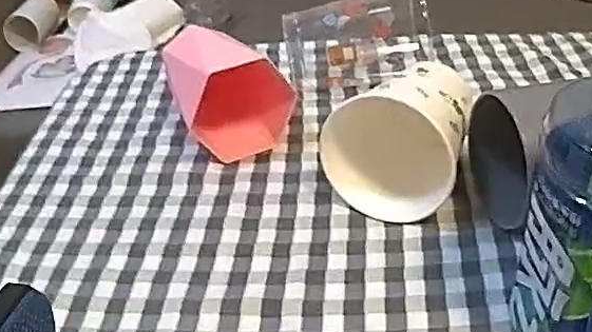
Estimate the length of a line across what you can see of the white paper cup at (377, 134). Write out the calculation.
Real size ≈ 7.1 cm
Edges: (324, 122), (461, 153)
Apparent size = √((461 − 324)² + (153 − 122)²) = 140 px
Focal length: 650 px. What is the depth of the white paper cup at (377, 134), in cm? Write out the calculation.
Depth = focal length × real size ÷ apparent size = 650 × 7.1 ÷ 140 = 33.0 cm
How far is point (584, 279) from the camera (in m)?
0.22
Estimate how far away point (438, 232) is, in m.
0.33
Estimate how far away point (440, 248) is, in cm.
31.7
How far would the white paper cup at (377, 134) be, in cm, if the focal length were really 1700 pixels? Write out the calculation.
Depth = focal length × real size ÷ apparent size = 1700 × 7.1 ÷ 140 = 86.2 cm
